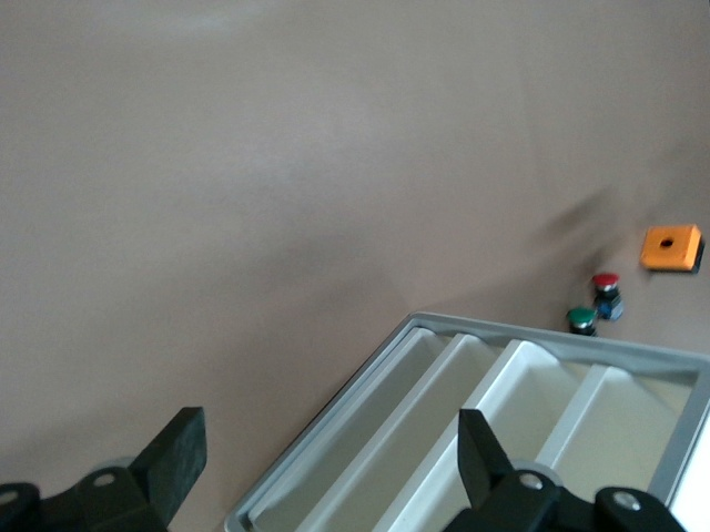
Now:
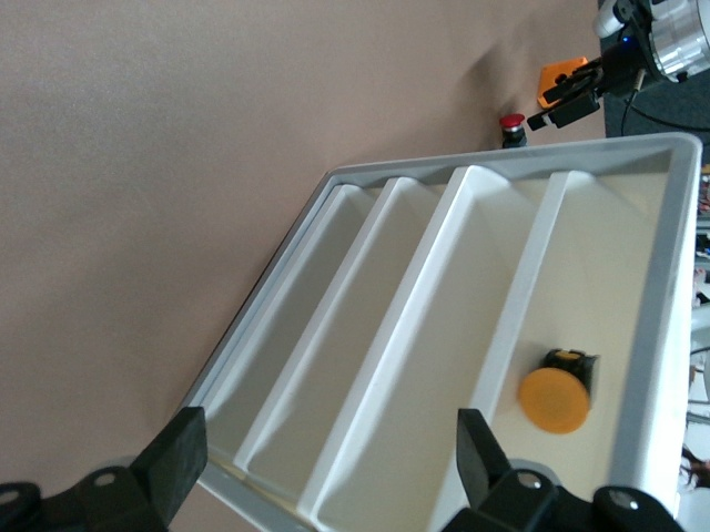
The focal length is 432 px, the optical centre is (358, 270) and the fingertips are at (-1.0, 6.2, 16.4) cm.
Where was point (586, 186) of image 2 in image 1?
[623, 382]
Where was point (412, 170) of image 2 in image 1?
[477, 330]
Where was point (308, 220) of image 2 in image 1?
[386, 352]
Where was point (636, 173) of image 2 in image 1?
[669, 381]
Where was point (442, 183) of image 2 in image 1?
[501, 347]
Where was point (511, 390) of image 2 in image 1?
out of view
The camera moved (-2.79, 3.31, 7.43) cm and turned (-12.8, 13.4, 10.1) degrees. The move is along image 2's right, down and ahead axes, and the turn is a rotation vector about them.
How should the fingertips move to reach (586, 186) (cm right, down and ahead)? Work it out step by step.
In image 1: (623, 382)
Lens distortion: small
Without the rotation = (623, 382) rotated by (12.8, -13.4, -10.1) degrees = (501, 243)
Shift in x = 501 - 586 = -85 px
Pixels from centre = 501 - 358 = 143 px
Depth = (focal length × move right - pixels from centre × move ahead) / shift = (432 × (-2.79) - 143 × 7.43) / (-85) = (-1205.28 - 1062.49) / (-85) = -2267.77 / (-85) = 26.7 cm
Right of the camera ≈ 14.2 cm
Down from the camera ≈ -5.3 cm
From the fingertips = (right, down, depth) - fingertips = (14.2, -5.3, 26.7) - (-1.0, 6.2, 16.4) = (15.2, -11.5, 10.3) cm
Between the fingers? no
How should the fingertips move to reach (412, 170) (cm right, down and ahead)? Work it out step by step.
In image 1: (477, 330)
Lens distortion: small
Without the rotation = (477, 330) rotated by (12.8, -13.4, -10.1) degrees = (373, 220)
Shift in y = 220 - 170 = 50 px
Pixels from centre = 220 - 270 = -50 px
Depth = (focal length × move down - pixels from centre × move ahead) / shift = (432 × 3.31 - (-50) × 7.43) / 50 = (1429.92 - (-371.5)) / 50 = 1801.42 / 50 = 36.0 cm
Right of the camera = (x - centre x) × depth / focal length = (412 - 358) × 36.0 / 432 = 4.5 cm
Down from the camera = (y - centre y) × depth / focal length = (170 - 270) × 36.0 / 432 = -8.3 cm
From the fingertips = (right, down, depth) - fingertips = (4.5, -8.3, 36.0) - (-1.0, 6.2, 16.4) = (5.5, -14.5, 19.6) cm
Between the fingers? no
